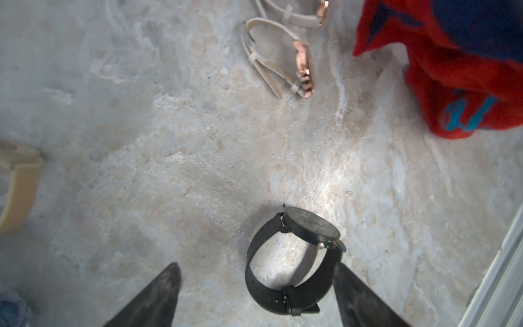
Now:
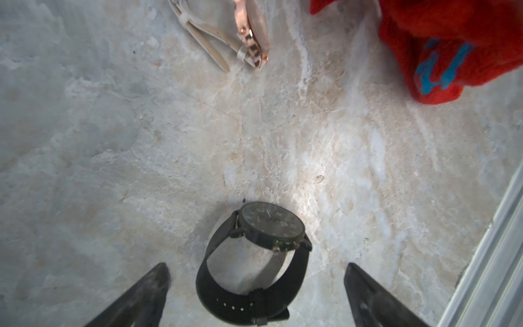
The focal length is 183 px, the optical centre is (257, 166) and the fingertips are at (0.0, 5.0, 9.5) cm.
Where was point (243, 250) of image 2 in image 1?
[279, 249]
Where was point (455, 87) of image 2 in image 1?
[478, 128]
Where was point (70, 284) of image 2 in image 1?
[134, 262]
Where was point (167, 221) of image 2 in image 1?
[219, 217]
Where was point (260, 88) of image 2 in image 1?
[304, 114]
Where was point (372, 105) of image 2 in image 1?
[396, 135]
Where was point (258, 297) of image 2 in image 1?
[292, 292]
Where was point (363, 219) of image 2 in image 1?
[384, 233]
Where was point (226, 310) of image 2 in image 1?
[264, 299]
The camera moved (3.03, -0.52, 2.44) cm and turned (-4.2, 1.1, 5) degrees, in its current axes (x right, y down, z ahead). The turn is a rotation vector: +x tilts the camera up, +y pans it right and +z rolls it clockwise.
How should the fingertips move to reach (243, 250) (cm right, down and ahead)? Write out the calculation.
Same point in image 1: (279, 249)
Lens distortion: small
Without the rotation = (279, 249) rotated by (4.2, -1.1, -5) degrees = (281, 231)
Disparity in x = 281 - 243 = 38 px
Pixels from centre = 281 - 257 = 24 px
Depth = (focal length · move right - pixels from centre · move ahead) / disparity = (183 · 3.03 - 24 · 2.44) / 38 = (554.49 - 58.56) / 38 = 495.93 / 38 = 13.1 cm
Right of the camera ≈ -1.0 cm
Down from the camera ≈ 5.6 cm
From the fingertips = (right, down, depth) - fingertips = (-1.0, 5.6, 13.1) - (0.0, 5.0, 9.5) = (-1.0, 0.6, 3.6) cm
Is that point where the fingertips would close? no
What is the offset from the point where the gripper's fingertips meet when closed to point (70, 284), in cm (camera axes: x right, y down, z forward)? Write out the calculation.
Same point in image 1: (134, 262)
Lens distortion: small
Without the rotation = (134, 262) rotated by (4.2, -1.1, -5) degrees = (142, 257)
Disparity in x = 142 - 70 = 72 px
Pixels from centre = 142 - 257 = -115 px
Depth = (focal length · move right - pixels from centre · move ahead) / disparity = (183 · 3.03 - (-115) · 2.44) / 72 = (554.49 - (-280.6)) / 72 = 835.09 / 72 = 11.6 cm
Right of the camera ≈ -11.9 cm
Down from the camera ≈ 7.0 cm
From the fingertips = (right, down, depth) - fingertips = (-11.9, 7.0, 11.6) - (0.0, 5.0, 9.5) = (-11.9, 2.0, 2.1) cm
Is that point where the fingertips would close? no
